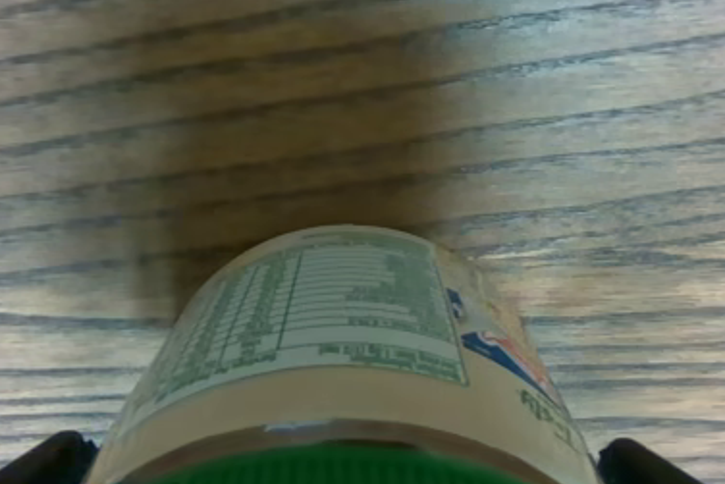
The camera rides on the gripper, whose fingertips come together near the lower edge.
Q: vertical gripper-frame offset to the green-lidded jar in m?
A: 0.029m up
